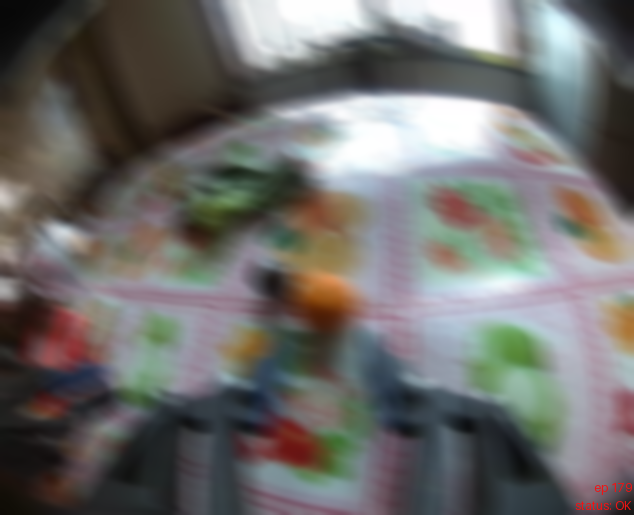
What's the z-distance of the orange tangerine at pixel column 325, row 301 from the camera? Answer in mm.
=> 125 mm.
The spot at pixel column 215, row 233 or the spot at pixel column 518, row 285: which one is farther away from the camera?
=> The spot at pixel column 215, row 233.
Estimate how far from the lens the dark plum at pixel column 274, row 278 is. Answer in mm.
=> 150 mm.
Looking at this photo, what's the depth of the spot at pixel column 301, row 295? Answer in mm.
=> 131 mm.
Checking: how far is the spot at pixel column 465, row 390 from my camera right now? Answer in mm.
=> 97 mm.
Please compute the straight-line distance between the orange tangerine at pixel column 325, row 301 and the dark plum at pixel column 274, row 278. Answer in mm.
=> 42 mm.
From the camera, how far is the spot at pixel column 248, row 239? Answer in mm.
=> 207 mm.
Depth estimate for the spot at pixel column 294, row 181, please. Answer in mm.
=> 210 mm.
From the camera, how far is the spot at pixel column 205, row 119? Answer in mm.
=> 1247 mm.
